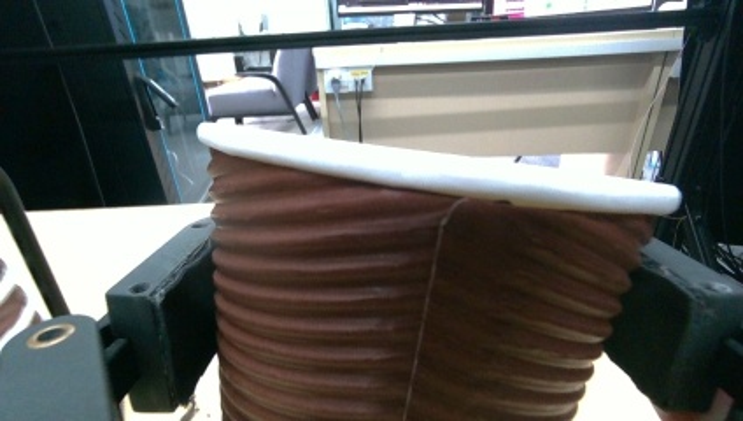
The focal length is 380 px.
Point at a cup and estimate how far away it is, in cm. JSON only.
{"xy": [421, 290], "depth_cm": 5.7}
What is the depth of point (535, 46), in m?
1.25
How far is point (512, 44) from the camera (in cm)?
125.1
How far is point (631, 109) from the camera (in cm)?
135.4
